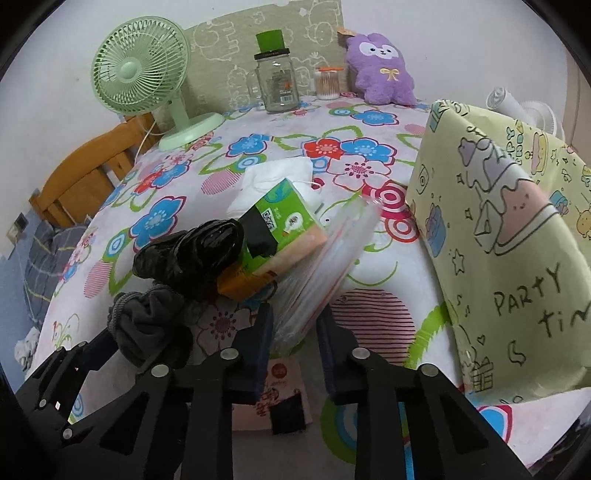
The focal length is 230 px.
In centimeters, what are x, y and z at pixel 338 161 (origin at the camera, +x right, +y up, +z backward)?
(5.0, 10.4, -24.0)

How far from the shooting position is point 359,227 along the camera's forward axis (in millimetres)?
113

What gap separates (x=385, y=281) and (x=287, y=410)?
3.94 inches

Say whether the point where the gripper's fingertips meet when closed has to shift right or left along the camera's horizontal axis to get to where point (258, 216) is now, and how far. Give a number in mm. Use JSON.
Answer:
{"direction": "left", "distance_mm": 23}

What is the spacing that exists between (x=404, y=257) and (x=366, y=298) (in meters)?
0.043

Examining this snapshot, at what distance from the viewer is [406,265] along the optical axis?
14.5cm

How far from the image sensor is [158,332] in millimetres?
111

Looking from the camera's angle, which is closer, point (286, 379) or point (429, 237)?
point (286, 379)

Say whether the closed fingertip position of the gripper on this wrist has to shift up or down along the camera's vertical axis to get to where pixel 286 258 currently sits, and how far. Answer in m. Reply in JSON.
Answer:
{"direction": "up", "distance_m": 0.034}

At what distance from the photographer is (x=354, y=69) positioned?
36.9 centimetres

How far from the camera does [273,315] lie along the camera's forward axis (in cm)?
10.8

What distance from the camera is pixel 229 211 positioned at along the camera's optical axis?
0.614ft

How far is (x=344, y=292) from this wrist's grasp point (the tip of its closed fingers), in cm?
3.5

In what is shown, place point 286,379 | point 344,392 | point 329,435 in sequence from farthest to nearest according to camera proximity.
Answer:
1. point 286,379
2. point 329,435
3. point 344,392

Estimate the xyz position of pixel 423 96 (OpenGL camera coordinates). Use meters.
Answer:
(0.372, 0.447, -0.456)

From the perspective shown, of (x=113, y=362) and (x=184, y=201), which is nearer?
(x=113, y=362)

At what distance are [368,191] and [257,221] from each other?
4.56 inches

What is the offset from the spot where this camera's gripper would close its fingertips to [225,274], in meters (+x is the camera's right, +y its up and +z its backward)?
(-0.044, 0.023, -0.009)

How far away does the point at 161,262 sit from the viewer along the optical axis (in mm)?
133

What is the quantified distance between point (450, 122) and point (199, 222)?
22.2cm

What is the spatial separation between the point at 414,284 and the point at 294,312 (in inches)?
3.35

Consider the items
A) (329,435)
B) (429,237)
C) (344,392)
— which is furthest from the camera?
(429,237)

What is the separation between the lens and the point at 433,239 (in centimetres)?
12.8

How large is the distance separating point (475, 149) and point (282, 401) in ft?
0.515

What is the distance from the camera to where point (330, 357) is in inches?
2.99

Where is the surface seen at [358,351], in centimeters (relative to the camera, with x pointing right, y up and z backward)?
(2.3, -3.5, -7.4)

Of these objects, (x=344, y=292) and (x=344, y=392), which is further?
(x=344, y=292)
